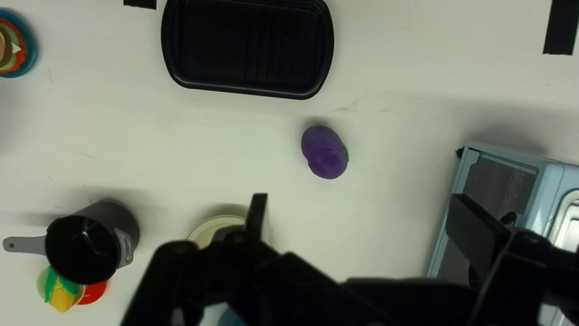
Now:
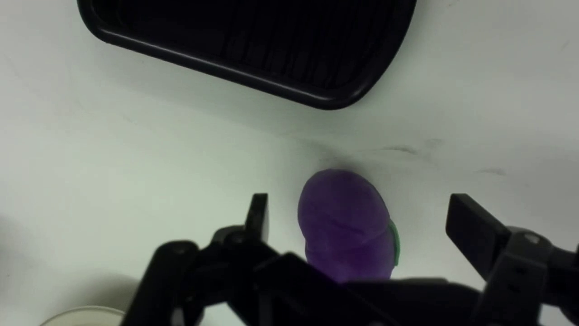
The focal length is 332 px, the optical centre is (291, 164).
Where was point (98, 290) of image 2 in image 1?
[208, 214]
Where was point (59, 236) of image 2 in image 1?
[180, 193]
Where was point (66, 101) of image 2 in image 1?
[166, 122]
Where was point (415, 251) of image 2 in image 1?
[357, 154]
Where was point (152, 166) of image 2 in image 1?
[222, 145]
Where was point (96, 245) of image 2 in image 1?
[201, 192]
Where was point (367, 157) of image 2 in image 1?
[326, 116]
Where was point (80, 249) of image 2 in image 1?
[193, 196]
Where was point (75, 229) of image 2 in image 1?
[188, 187]
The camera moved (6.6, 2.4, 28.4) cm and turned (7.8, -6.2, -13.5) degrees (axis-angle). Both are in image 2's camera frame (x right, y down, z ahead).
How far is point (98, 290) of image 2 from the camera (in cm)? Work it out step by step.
Same point in image 1: (208, 214)
Lens distortion: small
Corrected for the turn = (208, 214) rotated by (-7.8, 6.2, 13.5) degrees = (229, 242)
Disparity in x = 229 − 98 = 131 px
Pixels from centre = 229 − 291 = -62 px
Depth = (focal length × move right − pixels from centre × move ahead) ÷ disparity = (332 × 6.6 − (-62) × 28.4) ÷ 131 = (2191.2 − (-1760.8)) ÷ 131 = 3952 ÷ 131 = 30.2 cm
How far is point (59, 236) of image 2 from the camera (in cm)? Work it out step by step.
Same point in image 1: (180, 193)
Lens distortion: small
Corrected for the turn = (180, 193) rotated by (-7.8, 6.2, 13.5) degrees = (208, 215)
Disparity in x = 208 − 59 = 149 px
Pixels from centre = 208 − 291 = -83 px
Depth = (focal length × move right − pixels from centre × move ahead) ÷ disparity = (332 × 6.6 − (-83) × 28.4) ÷ 149 = (2191.2 − (-2357.2)) ÷ 149 = 4548.4 ÷ 149 = 30.5 cm
